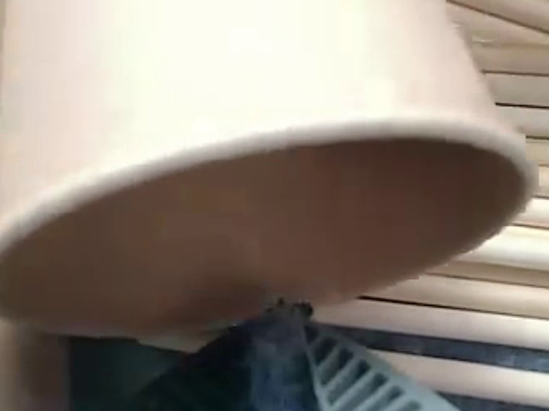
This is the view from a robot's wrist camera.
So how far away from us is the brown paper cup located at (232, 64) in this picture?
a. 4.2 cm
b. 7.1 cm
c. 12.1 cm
b.
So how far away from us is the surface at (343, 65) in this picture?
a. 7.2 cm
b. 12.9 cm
a.
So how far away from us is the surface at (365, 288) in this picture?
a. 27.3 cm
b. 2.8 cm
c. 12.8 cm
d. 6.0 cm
c.
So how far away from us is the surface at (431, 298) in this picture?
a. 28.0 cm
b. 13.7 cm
b.
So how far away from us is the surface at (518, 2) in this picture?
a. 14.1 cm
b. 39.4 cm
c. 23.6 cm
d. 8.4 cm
a.
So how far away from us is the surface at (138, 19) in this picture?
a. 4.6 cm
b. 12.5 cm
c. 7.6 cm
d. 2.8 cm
c.
